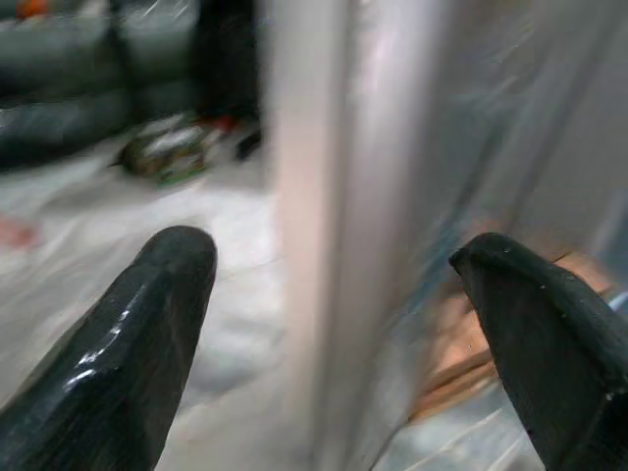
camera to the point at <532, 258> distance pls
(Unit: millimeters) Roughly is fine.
80 mm.
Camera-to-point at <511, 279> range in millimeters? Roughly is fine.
80 mm.
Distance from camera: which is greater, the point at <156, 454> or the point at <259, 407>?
That would be the point at <259, 407>.
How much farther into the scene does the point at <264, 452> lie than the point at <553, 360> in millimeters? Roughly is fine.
Around 741 mm deeper.
